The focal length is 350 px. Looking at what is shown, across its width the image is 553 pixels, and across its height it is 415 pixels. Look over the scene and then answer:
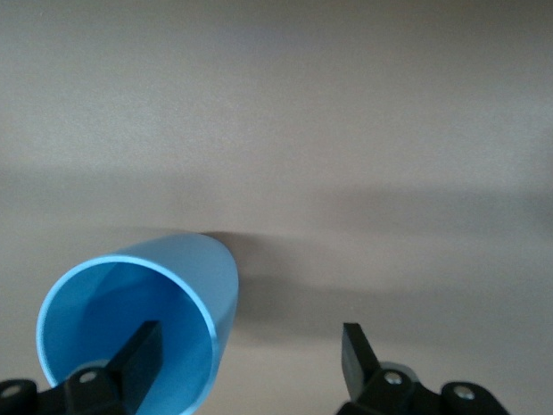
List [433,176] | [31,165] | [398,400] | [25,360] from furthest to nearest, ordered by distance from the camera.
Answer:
[25,360]
[31,165]
[433,176]
[398,400]

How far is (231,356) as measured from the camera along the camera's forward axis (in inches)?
9.77

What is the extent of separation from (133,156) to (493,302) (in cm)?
26.3

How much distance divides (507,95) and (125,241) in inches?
10.58

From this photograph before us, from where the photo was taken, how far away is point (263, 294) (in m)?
0.240

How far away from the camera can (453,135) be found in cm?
21.7

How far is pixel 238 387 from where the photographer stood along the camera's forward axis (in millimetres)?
251

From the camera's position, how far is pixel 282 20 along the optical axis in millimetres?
217

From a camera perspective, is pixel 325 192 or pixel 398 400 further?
pixel 325 192

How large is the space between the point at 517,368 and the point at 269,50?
270mm

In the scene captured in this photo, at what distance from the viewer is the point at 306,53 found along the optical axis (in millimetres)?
218

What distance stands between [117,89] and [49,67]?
50 mm

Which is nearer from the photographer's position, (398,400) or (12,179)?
(398,400)

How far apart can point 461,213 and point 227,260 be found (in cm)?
15.5

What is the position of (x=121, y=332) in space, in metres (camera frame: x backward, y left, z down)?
(-0.186, 0.084, 0.068)

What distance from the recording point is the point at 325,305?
23.8 centimetres

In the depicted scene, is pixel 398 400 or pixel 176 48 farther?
pixel 176 48

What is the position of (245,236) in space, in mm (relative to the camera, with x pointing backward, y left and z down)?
(-236, 21, 20)

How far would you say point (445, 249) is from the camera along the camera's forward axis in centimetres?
22.7

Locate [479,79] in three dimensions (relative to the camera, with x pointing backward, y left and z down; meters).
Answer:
(-0.212, -0.126, -0.079)

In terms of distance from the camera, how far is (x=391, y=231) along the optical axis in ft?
0.748

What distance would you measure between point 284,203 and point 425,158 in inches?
3.73

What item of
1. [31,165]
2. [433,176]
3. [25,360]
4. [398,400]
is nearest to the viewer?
[398,400]
